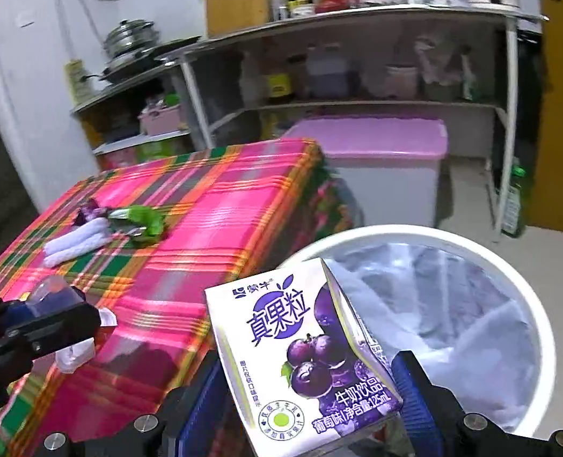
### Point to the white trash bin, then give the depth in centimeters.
[538, 323], 18.8 cm

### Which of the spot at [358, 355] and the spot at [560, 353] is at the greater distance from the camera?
spot at [560, 353]

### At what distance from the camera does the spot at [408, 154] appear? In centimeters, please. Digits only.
83.7

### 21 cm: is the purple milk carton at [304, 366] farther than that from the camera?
no

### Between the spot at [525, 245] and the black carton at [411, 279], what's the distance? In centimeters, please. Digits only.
not in view

